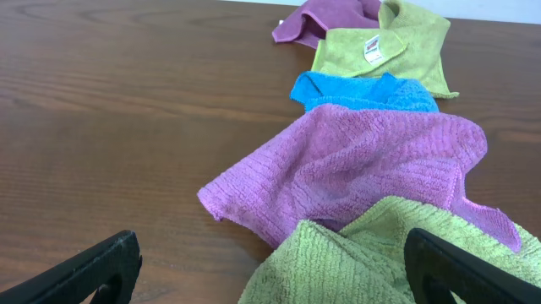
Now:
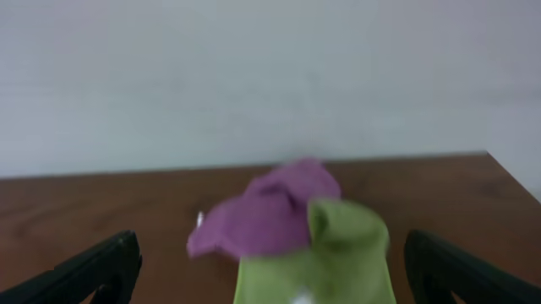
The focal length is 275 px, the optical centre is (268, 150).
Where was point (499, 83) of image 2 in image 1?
out of view
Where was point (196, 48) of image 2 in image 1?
out of view
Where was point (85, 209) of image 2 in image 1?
[181, 12]
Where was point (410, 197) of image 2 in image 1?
[462, 37]
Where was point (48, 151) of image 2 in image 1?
out of view
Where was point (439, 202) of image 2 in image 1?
[489, 42]
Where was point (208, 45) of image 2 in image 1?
out of view
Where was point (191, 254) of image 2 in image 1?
[273, 40]
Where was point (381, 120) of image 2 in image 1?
out of view
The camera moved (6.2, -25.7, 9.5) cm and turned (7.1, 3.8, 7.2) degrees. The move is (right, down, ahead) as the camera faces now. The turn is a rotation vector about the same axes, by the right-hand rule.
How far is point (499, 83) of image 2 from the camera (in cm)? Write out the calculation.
In image 1: out of view, so can't triangulate
Estimated depth ≈ 43.0 cm
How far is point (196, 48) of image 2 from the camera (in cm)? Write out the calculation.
In image 1: out of view, so can't triangulate
Estimated depth ≈ 36.7 cm
